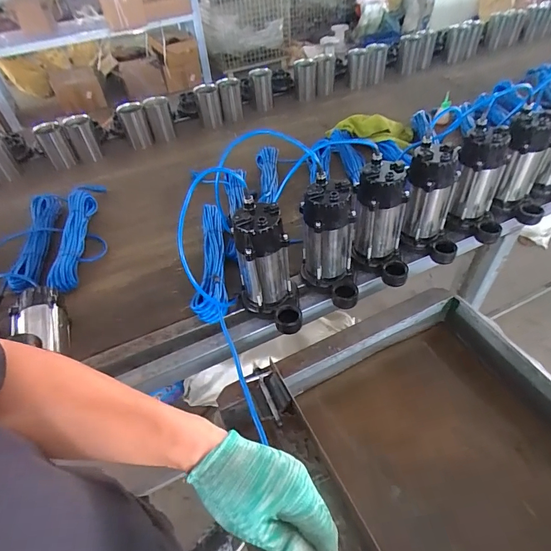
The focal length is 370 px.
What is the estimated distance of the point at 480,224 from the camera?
902 mm

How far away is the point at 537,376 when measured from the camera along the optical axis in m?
0.674

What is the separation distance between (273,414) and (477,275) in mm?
896

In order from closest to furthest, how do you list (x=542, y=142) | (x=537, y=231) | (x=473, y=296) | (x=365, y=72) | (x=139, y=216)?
(x=542, y=142), (x=139, y=216), (x=473, y=296), (x=365, y=72), (x=537, y=231)

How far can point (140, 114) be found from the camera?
1398 mm

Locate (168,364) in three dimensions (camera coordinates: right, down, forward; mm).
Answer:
(-211, 176, 728)

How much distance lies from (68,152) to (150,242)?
2.187 feet

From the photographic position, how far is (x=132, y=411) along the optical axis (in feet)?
1.122

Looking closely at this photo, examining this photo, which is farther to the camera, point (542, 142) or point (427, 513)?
point (542, 142)

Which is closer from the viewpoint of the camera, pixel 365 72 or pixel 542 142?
pixel 542 142

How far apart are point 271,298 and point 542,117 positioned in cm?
74.9

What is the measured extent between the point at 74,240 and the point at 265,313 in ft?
1.912

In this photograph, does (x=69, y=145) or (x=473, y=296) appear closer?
(x=473, y=296)

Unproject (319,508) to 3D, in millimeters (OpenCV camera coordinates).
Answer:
(38, 200, 316)

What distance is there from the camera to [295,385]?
723 mm

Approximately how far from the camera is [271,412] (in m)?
0.643

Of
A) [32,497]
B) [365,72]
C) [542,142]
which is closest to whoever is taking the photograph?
[32,497]

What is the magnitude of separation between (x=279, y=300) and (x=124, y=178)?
2.983 ft

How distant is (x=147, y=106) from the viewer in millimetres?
1368

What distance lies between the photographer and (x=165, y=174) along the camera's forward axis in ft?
4.199

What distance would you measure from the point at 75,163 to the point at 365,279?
3.932 feet

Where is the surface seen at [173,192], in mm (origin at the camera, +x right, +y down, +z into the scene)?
(-330, -267, 1191)

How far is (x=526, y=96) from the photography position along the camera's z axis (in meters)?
0.844
